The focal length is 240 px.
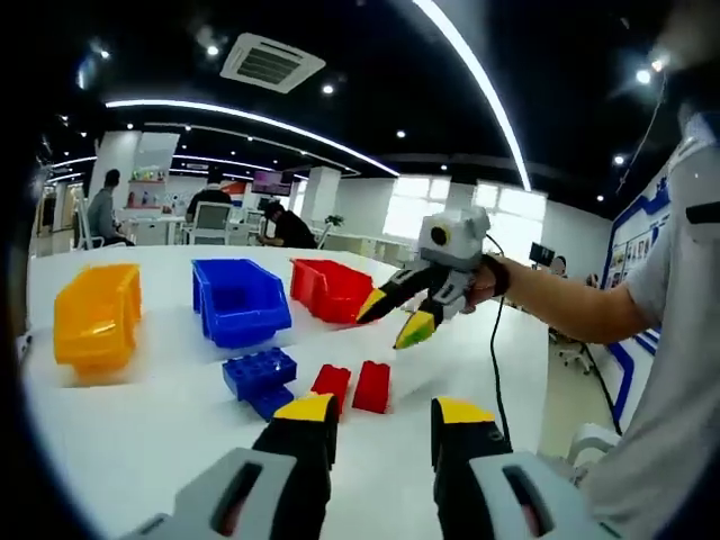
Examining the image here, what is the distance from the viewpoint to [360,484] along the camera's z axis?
0.129 metres

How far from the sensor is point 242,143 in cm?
396.7

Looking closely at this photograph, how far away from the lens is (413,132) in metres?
3.199

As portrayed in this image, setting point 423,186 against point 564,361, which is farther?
point 423,186

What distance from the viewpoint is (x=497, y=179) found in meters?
3.853

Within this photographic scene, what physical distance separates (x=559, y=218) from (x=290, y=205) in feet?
19.465

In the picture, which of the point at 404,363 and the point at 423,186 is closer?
the point at 404,363

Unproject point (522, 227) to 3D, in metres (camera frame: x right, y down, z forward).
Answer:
(2.714, -1.167, 3.718)

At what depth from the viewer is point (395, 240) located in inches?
206.29

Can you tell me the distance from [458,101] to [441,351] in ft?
9.837

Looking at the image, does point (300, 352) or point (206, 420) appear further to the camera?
point (300, 352)

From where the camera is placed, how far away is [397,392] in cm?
25.3

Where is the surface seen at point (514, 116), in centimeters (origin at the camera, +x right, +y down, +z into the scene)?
(161.0, -203.3, 185.6)

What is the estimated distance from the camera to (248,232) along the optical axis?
2776mm

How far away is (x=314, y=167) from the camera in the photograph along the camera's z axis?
5149 millimetres

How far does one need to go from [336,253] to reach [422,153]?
3852 mm

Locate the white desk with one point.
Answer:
(135,428)

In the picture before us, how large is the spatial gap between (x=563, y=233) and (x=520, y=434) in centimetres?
455.4
